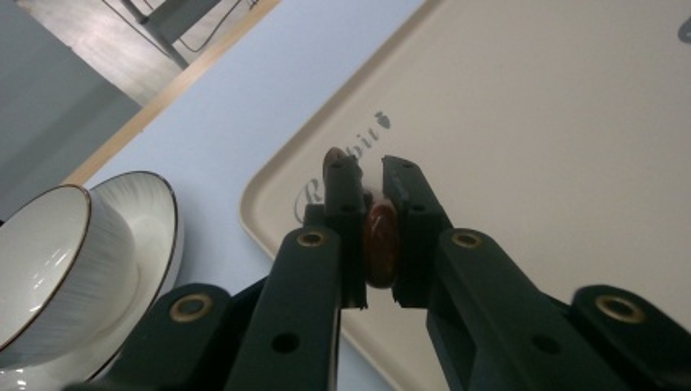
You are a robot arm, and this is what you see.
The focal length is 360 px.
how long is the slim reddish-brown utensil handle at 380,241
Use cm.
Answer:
About 2.2 cm.
